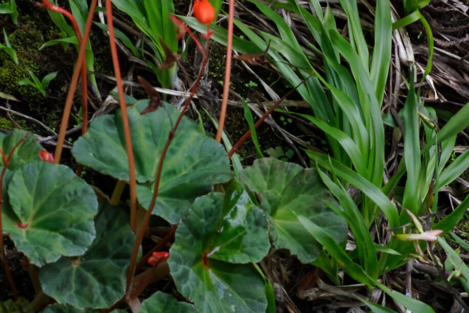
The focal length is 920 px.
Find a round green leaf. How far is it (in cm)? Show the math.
Pixel: (147, 150)
Edge pixels: (86, 133), (227, 178)
Size in the image = √((227 - 86)² + (178 - 133)²) = 148 px
True size ≈ 9.1 cm
Depth = focal length · true size / size in the image = 920 · 9.1 / 148 = 56.6 cm
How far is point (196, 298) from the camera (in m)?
0.526
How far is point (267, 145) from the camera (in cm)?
68.7
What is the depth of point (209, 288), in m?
0.536
